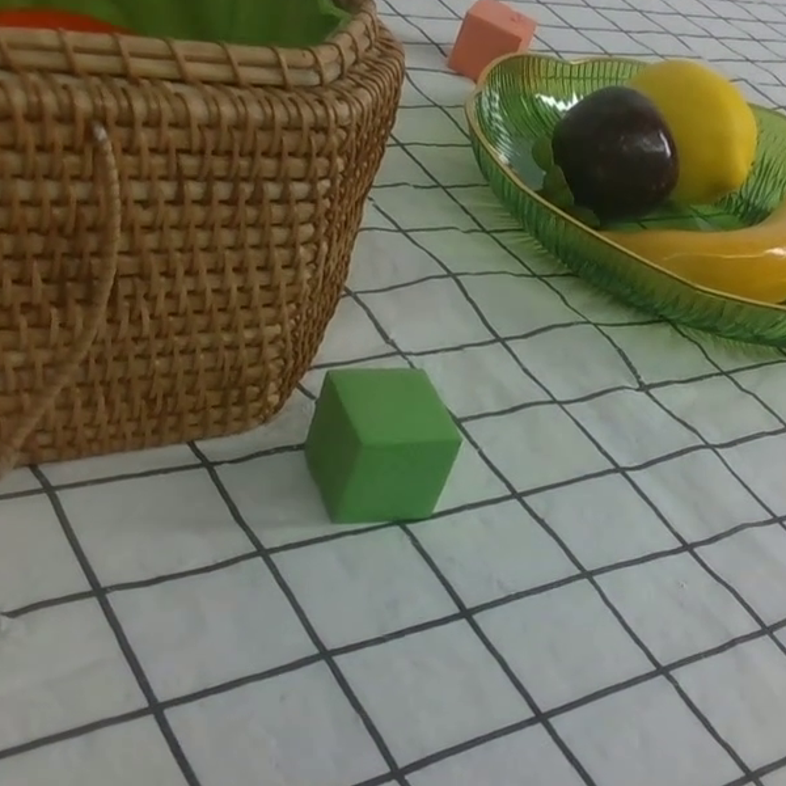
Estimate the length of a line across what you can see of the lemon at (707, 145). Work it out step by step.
Actual size ≈ 7.4 cm
Opposite edges: (675, 59), (726, 194)
Size in the image = √((726 - 675)² + (194 - 59)²) = 144 px
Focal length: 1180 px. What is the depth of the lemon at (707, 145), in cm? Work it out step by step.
Depth = focal length × actual size / size in the image = 1180 × 7.4 / 144 = 60.6 cm
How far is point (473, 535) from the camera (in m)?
0.392
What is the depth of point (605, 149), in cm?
54.8
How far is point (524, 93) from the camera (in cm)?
62.2
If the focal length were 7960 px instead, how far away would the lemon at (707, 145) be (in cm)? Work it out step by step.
Depth = focal length × actual size / size in the image = 7960 × 7.4 / 144 = 409.1 cm
